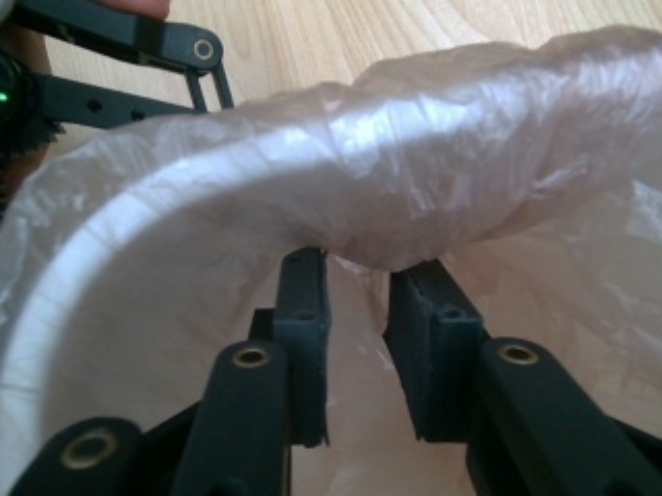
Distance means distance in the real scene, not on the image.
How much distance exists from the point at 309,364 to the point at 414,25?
0.21 meters

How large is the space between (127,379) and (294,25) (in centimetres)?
19.8

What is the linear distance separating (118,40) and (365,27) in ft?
0.49

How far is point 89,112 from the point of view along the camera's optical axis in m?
0.12

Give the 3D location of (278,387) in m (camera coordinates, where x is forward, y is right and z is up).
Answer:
(0.062, -0.007, -0.019)

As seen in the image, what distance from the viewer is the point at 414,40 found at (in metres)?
0.23

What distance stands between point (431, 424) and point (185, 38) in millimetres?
113

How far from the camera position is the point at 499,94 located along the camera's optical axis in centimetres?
8.7

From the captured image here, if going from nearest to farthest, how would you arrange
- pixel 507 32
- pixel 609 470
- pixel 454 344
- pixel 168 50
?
1. pixel 609 470
2. pixel 454 344
3. pixel 168 50
4. pixel 507 32

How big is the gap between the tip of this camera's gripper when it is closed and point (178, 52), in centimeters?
7.6

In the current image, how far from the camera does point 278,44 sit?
23.1 centimetres

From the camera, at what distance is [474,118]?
8.6 cm

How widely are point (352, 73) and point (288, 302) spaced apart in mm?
181

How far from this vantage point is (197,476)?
48mm

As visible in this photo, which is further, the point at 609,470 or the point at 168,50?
the point at 168,50

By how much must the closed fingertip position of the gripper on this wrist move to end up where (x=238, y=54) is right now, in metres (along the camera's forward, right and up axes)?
(0.118, -0.053, 0.107)

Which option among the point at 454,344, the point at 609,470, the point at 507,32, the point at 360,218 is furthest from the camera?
the point at 507,32

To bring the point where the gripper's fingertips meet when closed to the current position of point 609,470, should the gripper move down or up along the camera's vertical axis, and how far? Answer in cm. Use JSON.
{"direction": "down", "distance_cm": 1.8}

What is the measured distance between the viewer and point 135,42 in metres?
0.12

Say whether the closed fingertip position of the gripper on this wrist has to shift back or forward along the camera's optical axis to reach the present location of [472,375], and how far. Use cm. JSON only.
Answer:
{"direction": "back", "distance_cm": 3.6}

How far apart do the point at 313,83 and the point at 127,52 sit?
0.12 meters

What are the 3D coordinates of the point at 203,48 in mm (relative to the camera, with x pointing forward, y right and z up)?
(123, -35, 55)

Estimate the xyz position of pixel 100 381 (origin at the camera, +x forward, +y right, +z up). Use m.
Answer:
(0.093, -0.049, -0.028)

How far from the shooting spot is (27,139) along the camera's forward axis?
0.12 meters

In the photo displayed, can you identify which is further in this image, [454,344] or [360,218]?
[360,218]

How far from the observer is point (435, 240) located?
4.24 inches

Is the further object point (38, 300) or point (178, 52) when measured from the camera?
point (178, 52)
